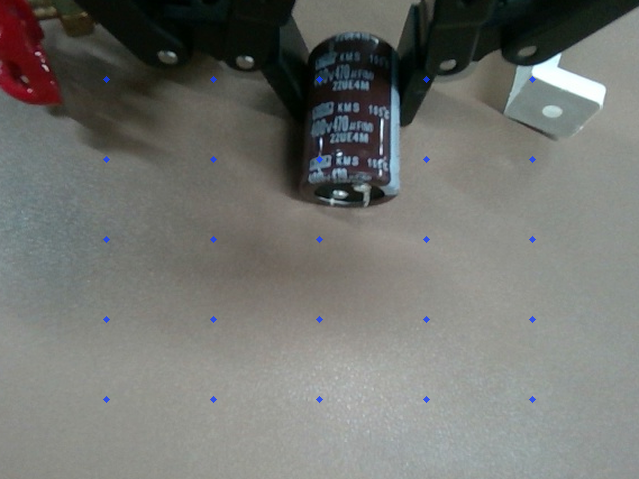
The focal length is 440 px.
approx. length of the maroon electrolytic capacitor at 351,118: 0.052 meters.
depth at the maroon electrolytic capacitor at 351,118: 0.124 meters.
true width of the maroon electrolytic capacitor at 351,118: 0.028 meters.
